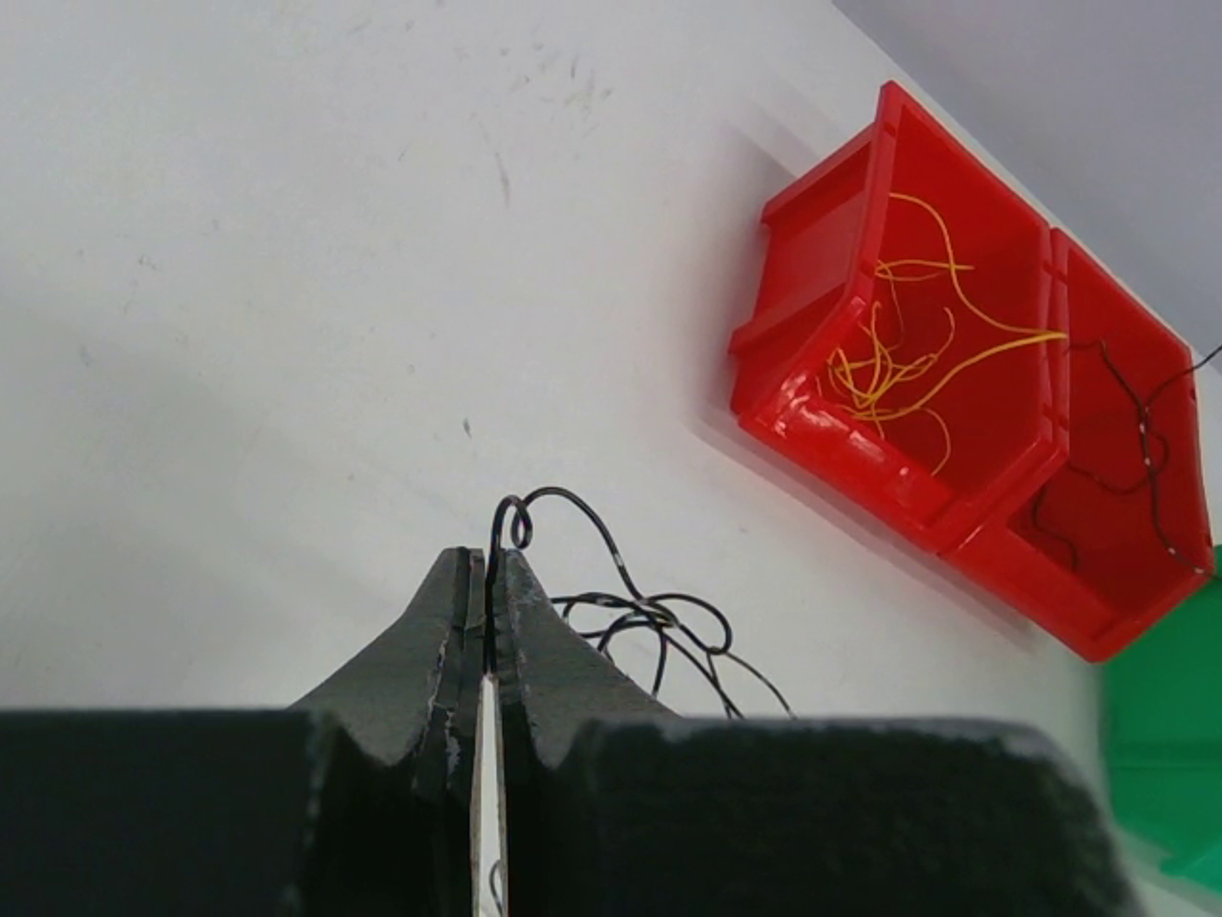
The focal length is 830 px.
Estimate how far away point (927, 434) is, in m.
0.396
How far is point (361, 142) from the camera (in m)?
0.327
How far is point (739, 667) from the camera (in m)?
0.335
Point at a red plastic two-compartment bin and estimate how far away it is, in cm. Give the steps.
Location: (930, 472)
Edge pixels: (766, 207), (1053, 470)
Size in the image = √((1053 − 766)² + (470 − 207)²) = 389 px
Real size ≈ 18.1 cm
Distance = focal length × real size / size in the image = 830 × 18.1 / 389 = 38.6 cm
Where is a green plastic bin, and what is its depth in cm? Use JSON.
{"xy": [1200, 744], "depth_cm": 39.6}
